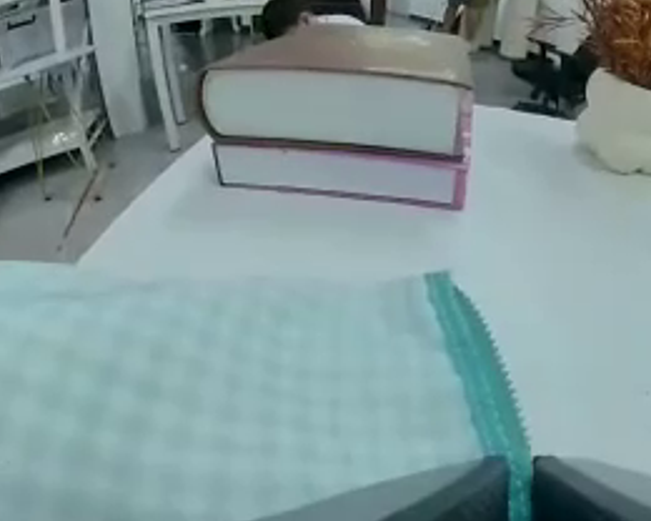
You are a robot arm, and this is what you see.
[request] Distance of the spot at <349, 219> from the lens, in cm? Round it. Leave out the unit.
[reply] 23
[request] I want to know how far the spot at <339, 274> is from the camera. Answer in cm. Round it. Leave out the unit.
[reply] 19
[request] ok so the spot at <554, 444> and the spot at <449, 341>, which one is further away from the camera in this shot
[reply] spot at <449, 341>
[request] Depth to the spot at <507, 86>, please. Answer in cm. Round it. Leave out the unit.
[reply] 285
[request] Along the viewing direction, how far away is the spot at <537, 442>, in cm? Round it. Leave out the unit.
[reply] 11
